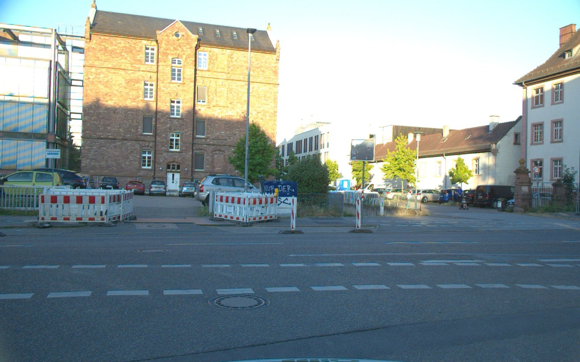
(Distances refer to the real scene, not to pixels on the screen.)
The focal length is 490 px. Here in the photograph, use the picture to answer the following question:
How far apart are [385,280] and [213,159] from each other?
52431 millimetres

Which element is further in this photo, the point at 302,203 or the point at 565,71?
the point at 565,71

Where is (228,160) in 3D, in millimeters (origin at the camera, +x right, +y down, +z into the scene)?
(-8063, -1984, 59128)

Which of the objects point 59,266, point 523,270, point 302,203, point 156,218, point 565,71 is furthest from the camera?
point 565,71

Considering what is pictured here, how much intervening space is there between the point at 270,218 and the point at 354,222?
358cm

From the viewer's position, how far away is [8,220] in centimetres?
1771

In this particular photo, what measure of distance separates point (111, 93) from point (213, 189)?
38211mm

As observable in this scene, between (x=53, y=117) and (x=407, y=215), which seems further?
(x=53, y=117)

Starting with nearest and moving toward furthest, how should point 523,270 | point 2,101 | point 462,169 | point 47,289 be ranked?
point 47,289 → point 523,270 → point 462,169 → point 2,101

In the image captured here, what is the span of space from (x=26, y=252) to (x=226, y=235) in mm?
6519

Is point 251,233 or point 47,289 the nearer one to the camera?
point 47,289

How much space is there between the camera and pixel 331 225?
65.0 feet

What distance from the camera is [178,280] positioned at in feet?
23.2

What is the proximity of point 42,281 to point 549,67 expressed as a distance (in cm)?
4858

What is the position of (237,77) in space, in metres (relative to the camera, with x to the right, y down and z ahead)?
(-6.98, -11.75, 59.54)

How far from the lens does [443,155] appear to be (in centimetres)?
6039

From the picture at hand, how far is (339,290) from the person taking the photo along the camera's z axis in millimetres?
6781

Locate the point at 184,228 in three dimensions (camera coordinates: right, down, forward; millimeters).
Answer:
(-3826, 1655, 16854)

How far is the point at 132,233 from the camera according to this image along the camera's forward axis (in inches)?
609

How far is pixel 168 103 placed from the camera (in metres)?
56.6

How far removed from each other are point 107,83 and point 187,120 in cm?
958

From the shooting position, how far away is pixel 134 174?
2202 inches

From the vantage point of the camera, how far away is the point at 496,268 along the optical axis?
29.6ft
